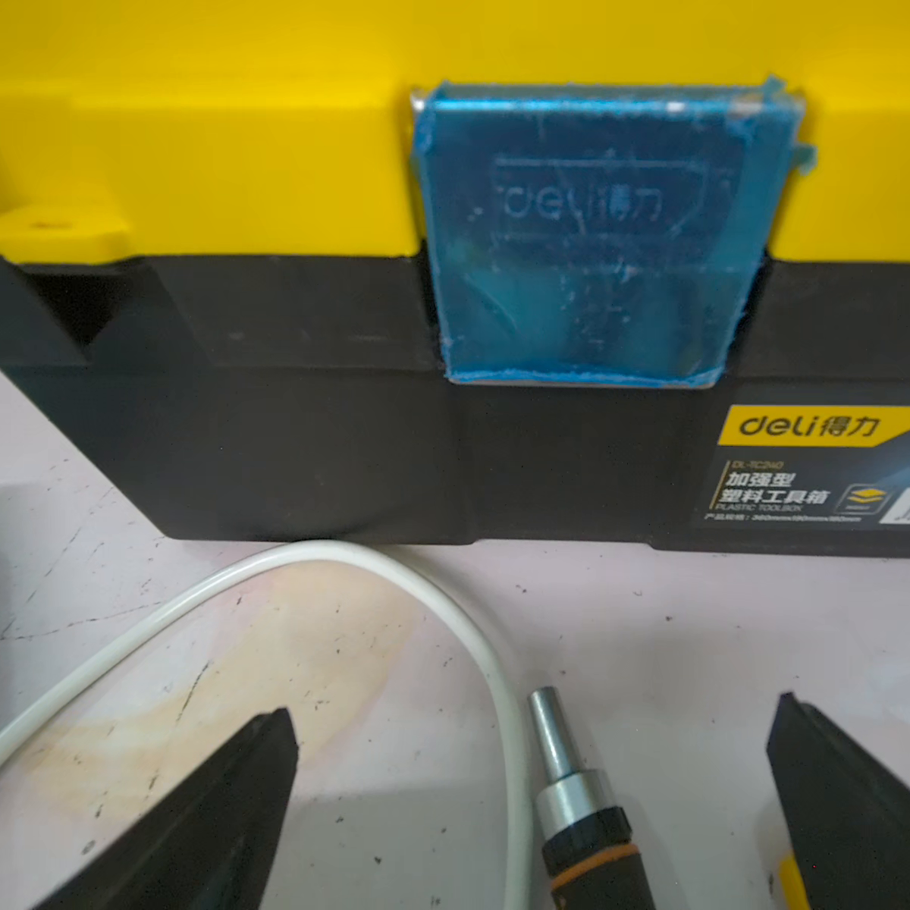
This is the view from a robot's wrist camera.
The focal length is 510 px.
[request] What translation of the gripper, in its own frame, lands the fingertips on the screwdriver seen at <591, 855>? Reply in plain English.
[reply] 1.6cm right, 5.9cm down and 1.1cm forward in the hand's frame.
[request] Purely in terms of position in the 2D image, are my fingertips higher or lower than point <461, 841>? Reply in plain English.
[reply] The fingertips are higher in the 2D image.
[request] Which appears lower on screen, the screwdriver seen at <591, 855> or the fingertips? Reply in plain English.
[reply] The screwdriver seen at <591, 855> is lower in the image.
